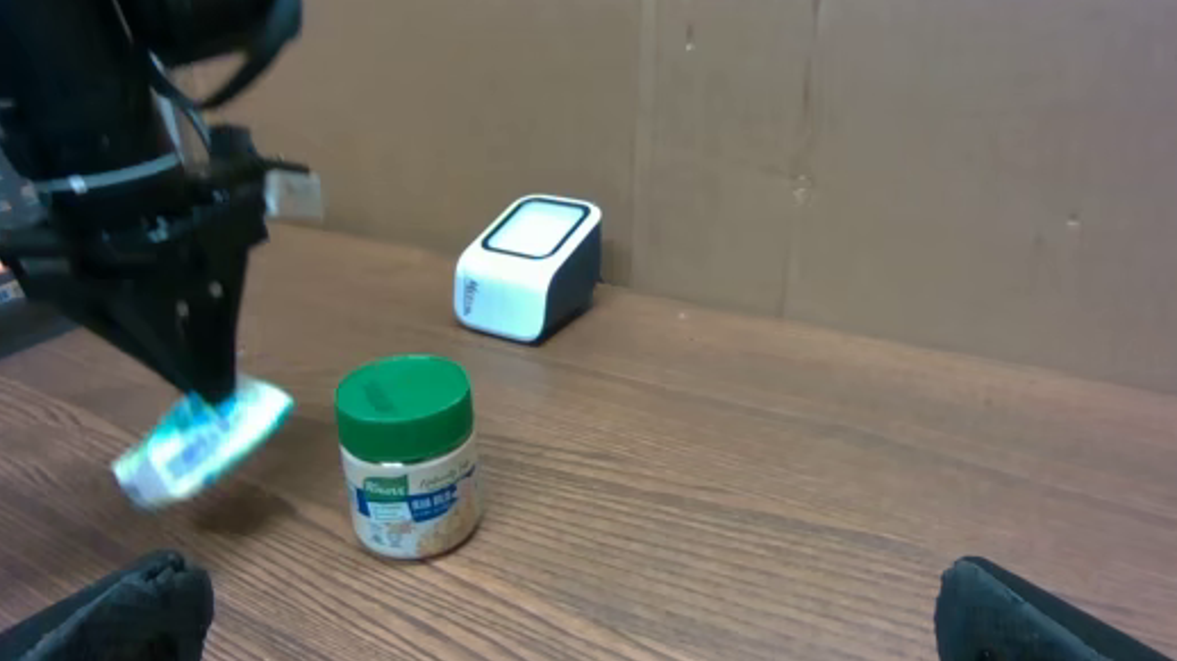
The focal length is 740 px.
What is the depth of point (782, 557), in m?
0.373
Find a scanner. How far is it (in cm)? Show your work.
Position in the image: (530, 269)
Edge pixels: (461, 258), (598, 278)
Size in the image = sqrt((598 - 461)^2 + (278 - 258)^2) = 138 px
Physical size ≈ 11.9 cm
Distance = focal length * physical size / size in the image = 740 * 11.9 / 138 = 63.8 cm
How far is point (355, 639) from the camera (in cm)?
32.4
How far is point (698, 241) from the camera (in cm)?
66.4
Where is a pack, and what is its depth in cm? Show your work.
Position in the image: (205, 444)
Edge pixels: (175, 406), (229, 470)
Size in the image = sqrt((229 - 175)^2 + (470 - 406)^2) = 84 px
Physical size ≈ 4.2 cm
Distance = focal length * physical size / size in the image = 740 * 4.2 / 84 = 37.0 cm
